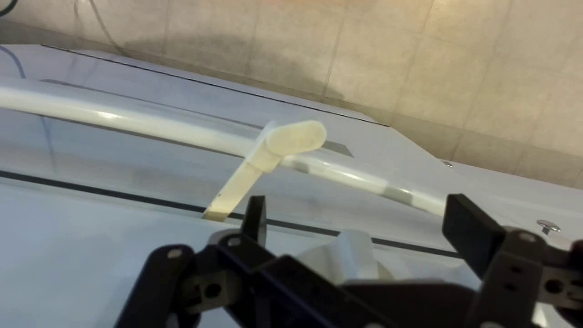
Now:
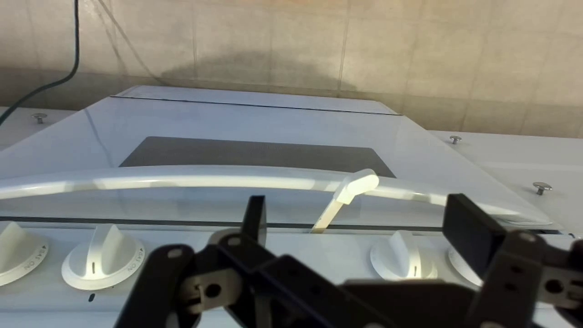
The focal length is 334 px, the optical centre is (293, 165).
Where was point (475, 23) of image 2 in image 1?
[479, 47]
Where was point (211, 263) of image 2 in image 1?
on the gripper
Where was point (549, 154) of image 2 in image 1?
[548, 197]
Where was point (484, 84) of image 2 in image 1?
[481, 115]
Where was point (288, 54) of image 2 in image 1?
[273, 46]
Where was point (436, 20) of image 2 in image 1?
[438, 37]
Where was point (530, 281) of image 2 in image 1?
on the gripper
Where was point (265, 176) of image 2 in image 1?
[142, 111]
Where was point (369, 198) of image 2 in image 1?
[322, 191]
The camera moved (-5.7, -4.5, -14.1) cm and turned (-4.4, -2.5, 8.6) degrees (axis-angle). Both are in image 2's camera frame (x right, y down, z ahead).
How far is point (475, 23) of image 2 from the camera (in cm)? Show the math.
Same point in image 1: (479, 47)
Lens distortion: small
With the camera's turn undone = (479, 47) rotated by (4.4, 2.5, -8.6) degrees = (482, -16)
Shift in y = -16 - 23 = -39 px
Pixels from centre = -16 - 165 = -181 px
Depth = (focal length * move down - pixels from centre * move ahead) / shift = (334 * (-4.5) - (-181) * (-14.1)) / (-39) = (-1503 - 2552.1) / (-39) = -4055.1 / (-39) = 104.0 cm
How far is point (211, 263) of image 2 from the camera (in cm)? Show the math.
Same point in image 1: it moves with the camera, so can't triangulate
Estimated depth ~ 11.2 cm
